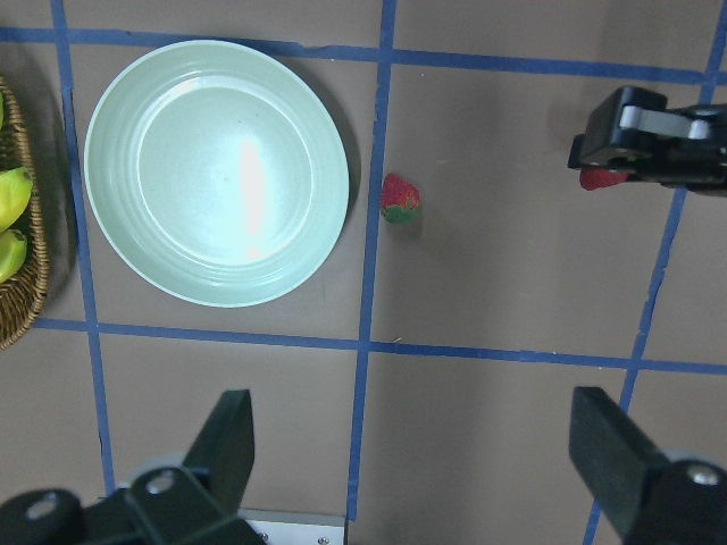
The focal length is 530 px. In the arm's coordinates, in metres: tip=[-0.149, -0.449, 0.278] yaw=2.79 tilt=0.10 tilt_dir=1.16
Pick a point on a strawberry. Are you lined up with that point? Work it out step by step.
Strawberry: pixel (400, 195)
Spot straight below the gripper: (396, 220)
Error right in the picture ≈ 0.003 m
Error up in the picture ≈ 0.018 m
Picture right, in the arm's axes = (cos(yaw), sin(yaw)) = (cos(2.79), sin(2.79)) = (-0.939, 0.344)
Picture up, in the arm's axes = (-sin(yaw), cos(yaw)) = (-0.344, -0.939)
Move = error right * picture right + error up * picture up = 0.003 * (-0.939, 0.344) + 0.018 * (-0.344, -0.939) = (-0.009, -0.016) m
Goal = tip + move = (-0.149, -0.449) + (-0.009, -0.016) = (-0.158, -0.465) m
Length of the move = sqrt((-0.009)^2 + (-0.016)^2) = 0.018 m
Lined up (within 0.02 m)? 0.018 < 0.02, so yes
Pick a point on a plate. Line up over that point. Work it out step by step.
Plate: pixel (216, 169)
Spot straight below the gripper: (396, 220)
Error right in the picture ≈ -0.138 m
Error up in the picture ≈ 0.039 m
Picture right, in the arm's axes = (cos(yaw), sin(yaw)) = (cos(2.79), sin(2.79)) = (-0.939, 0.344)
Picture up, in the arm's axes = (-sin(yaw), cos(yaw)) = (-0.344, -0.939)
Move = error right * picture right + error up * picture up = -0.138 * (-0.939, 0.344) + 0.039 * (-0.344, -0.939) = (0.116, -0.084) m
Goal = tip + move = (-0.149, -0.449) + (0.116, -0.084) = (-0.033, -0.533) m
Length of the move = sqrt(0.116^2 + (-0.084)^2) = 0.143 m
Lined up to begin with (within 0.02 m)? 0.143 >= 0.02, so no
